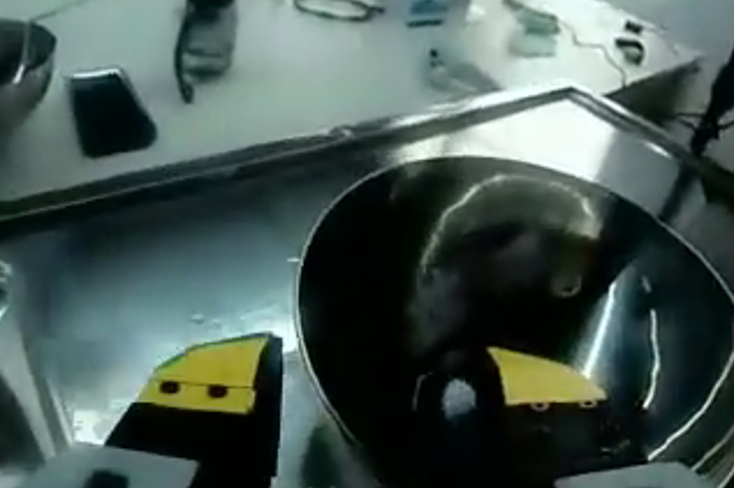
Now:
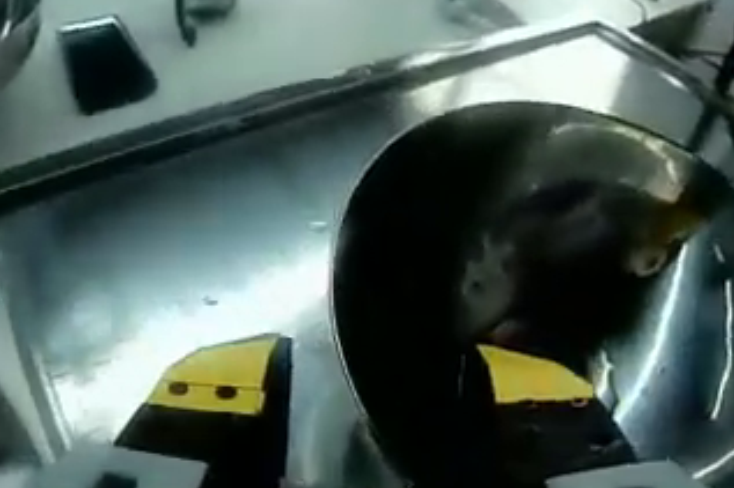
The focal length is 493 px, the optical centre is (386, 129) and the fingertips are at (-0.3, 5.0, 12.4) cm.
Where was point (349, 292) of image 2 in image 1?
[315, 314]
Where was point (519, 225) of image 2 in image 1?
[468, 258]
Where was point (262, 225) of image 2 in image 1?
[252, 260]
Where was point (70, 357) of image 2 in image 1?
[76, 366]
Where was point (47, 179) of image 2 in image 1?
[57, 208]
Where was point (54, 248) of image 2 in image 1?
[63, 269]
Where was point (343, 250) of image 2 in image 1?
[309, 277]
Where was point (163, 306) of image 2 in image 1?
[163, 327]
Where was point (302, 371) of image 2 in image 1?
[286, 375]
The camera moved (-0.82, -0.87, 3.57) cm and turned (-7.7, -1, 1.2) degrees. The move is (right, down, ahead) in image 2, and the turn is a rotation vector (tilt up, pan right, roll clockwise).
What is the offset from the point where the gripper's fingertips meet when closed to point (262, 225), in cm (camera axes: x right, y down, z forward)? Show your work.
In image 1: (252, 260)
Lens distortion: too large to triangulate
Depth by eye ≈ 25.0 cm
Right of the camera ≈ -6.5 cm
Down from the camera ≈ 5.0 cm
Offset = (right, down, depth) − fingertips = (-6.5, 5.0, 25.0) − (-0.3, 5.0, 12.4) = (-6.2, 0.0, 12.6) cm
If I closed now, would that point be between the fingertips? no
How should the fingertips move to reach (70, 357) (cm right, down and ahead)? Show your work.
In image 1: (76, 366)
Lens distortion: too large to triangulate
Depth by eye ≈ 16.4 cm
Right of the camera ≈ -13.7 cm
Down from the camera ≈ 9.9 cm
Offset = (right, down, depth) − fingertips = (-13.7, 9.9, 16.4) − (-0.3, 5.0, 12.4) = (-13.4, 4.9, 4.0) cm
If I closed now, would that point be between the fingertips? no
